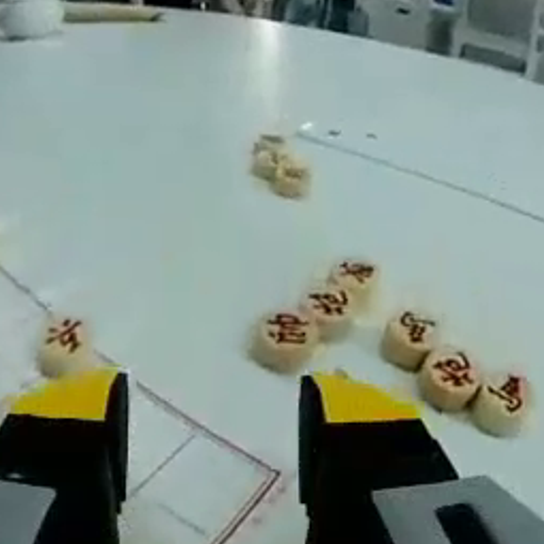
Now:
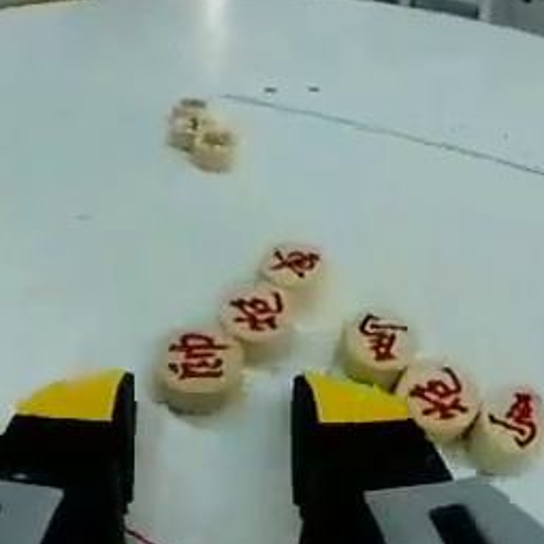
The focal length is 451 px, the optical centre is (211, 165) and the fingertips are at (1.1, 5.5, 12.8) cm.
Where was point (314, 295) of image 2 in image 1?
[370, 296]
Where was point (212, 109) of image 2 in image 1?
[289, 146]
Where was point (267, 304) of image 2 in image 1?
[336, 298]
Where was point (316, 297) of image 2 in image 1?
[371, 297]
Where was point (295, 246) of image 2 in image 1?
[358, 260]
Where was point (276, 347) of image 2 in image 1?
[340, 330]
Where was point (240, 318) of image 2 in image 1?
[317, 306]
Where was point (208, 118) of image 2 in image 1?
[286, 154]
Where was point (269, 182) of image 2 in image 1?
[338, 213]
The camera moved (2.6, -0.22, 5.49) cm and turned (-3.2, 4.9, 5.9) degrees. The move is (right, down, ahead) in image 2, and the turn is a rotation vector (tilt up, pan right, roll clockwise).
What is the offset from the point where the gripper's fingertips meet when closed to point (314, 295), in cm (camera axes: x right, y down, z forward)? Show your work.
Match in image 1: (370, 296)
Lens distortion: too large to triangulate
Estimated depth ≈ 15.1 cm
Right of the camera ≈ 3.6 cm
Down from the camera ≈ 4.6 cm
From the fingertips = (right, down, depth) − fingertips = (3.6, 4.6, 15.1) − (1.1, 5.5, 12.8) = (2.5, -0.9, 2.3) cm
Is that point where the fingertips would close? no
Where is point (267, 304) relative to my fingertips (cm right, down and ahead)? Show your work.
Match in image 1: (336, 298)
Lens distortion: too large to triangulate
Estimated depth ≈ 14.1 cm
Right of the camera ≈ 1.8 cm
Down from the camera ≈ 4.5 cm
From the fingertips = (right, down, depth) − fingertips = (1.8, 4.5, 14.1) − (1.1, 5.5, 12.8) = (0.7, -1.0, 1.3) cm
Is that point where the fingertips would close? maybe
